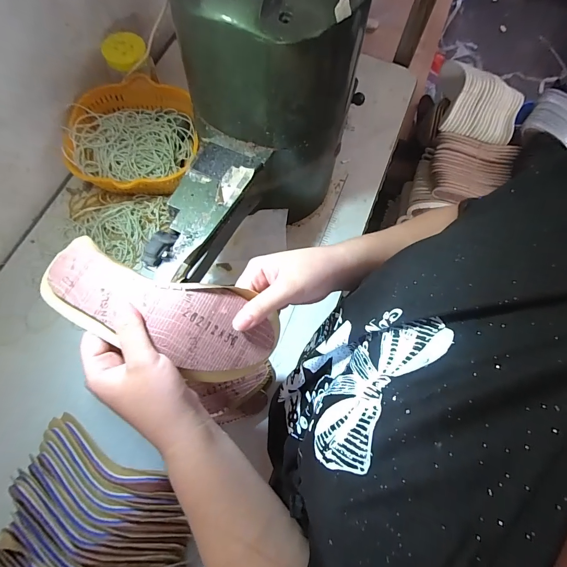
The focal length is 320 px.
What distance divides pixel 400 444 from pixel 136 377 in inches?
7.50

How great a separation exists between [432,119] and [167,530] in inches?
41.55

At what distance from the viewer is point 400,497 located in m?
0.17

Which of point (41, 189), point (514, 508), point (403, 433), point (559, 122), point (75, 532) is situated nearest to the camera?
point (514, 508)

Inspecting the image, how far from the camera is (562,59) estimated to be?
5.299 ft

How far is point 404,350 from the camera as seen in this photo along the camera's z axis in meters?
0.22

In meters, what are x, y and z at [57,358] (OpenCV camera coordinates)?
(-0.345, 0.115, 0.483)

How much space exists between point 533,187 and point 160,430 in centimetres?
32.6

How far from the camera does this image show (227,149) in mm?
384

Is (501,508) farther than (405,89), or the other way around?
(405,89)

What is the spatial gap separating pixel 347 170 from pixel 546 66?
71.27 inches

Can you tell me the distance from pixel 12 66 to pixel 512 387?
65.6 cm

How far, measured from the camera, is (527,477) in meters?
0.14

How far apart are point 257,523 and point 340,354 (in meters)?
0.16

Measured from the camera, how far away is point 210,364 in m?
0.29

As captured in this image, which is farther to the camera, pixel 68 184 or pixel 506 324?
pixel 68 184

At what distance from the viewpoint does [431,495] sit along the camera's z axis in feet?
0.52

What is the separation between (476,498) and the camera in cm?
14.7

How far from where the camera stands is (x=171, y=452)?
0.25m

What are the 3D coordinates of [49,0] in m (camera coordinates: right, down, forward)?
(-0.328, -0.397, 0.444)

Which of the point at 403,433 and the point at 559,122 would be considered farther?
the point at 559,122

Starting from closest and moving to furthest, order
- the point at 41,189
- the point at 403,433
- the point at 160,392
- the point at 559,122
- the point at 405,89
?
1. the point at 403,433
2. the point at 160,392
3. the point at 41,189
4. the point at 405,89
5. the point at 559,122

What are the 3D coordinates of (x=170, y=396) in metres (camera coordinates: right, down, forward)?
(-0.088, 0.089, 0.249)
